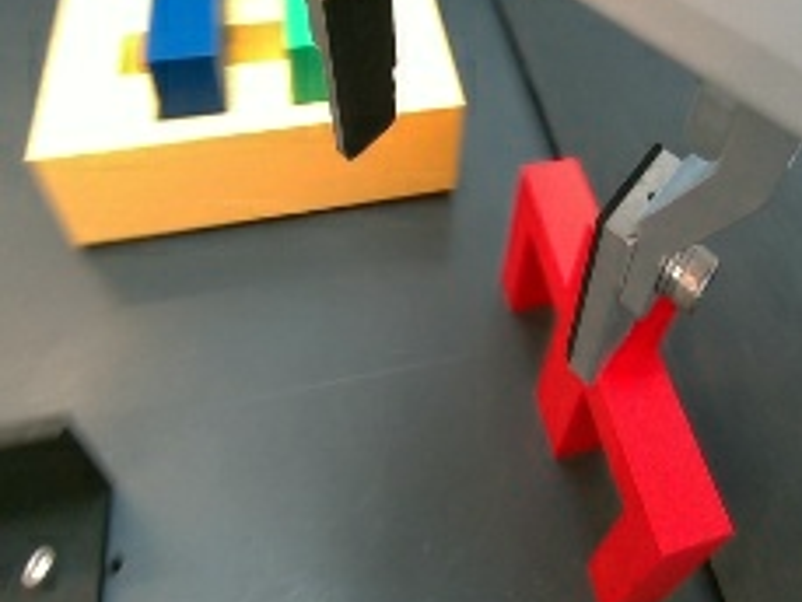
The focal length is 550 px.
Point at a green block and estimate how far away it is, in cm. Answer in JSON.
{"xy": [306, 68], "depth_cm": 29.5}
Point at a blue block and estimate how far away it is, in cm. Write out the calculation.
Location: (183, 50)
Endpoints: (152, 5), (218, 5)
Apparent size = 218 - 152 = 66 px
Physical size ≈ 3.5 cm
Distance = focal length × physical size / apparent size = 550 × 3.5 / 66 = 29.2 cm
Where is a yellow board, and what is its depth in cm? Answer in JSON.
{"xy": [99, 148], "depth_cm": 28.2}
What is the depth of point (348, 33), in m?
0.150
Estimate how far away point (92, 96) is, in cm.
29.9
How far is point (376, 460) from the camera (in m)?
0.276
